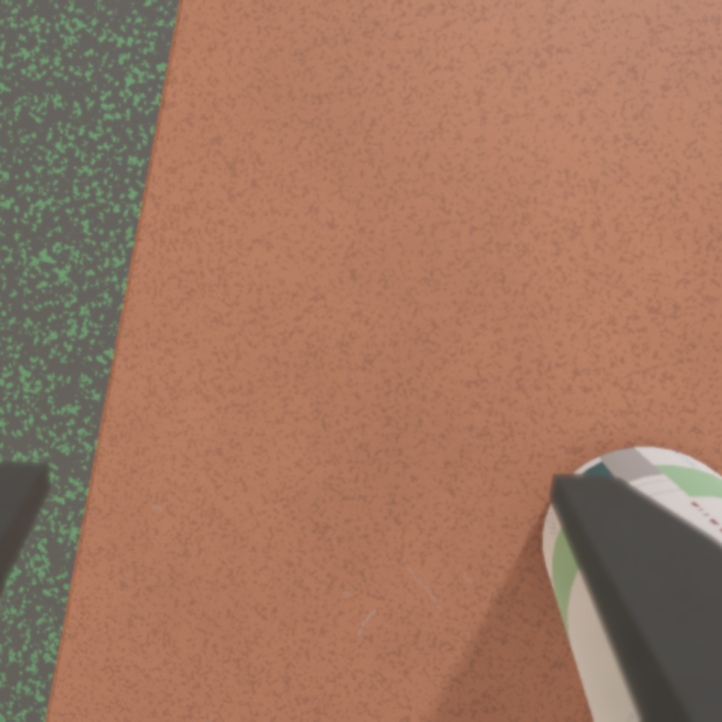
How far should I advance the hand so its fingertips are level with the spot at (489, 283)?
a) 5.2 inches
b) 3.0 inches
Answer:
a) 5.2 inches
Is the spot at (104, 677) on the left or right of the gripper as seen in the photo?
a) left
b) right
Answer:
a) left
By how much should the gripper move forward to bring its tips level with the spot at (489, 229)?
a) 11.3 inches
b) 5.4 inches
c) 7.8 inches
Answer:
b) 5.4 inches
Quick one: lateral offset from the jaws to the spot at (489, 283)?
a) right: 2.0 inches
b) left: 2.0 inches
Answer:
a) right: 2.0 inches
How far forward, along the gripper's axis, is the spot at (104, 677) from the tips of the jaws?
a) 9.0 inches
b) 19.1 inches
c) 4.3 inches
Answer:
c) 4.3 inches
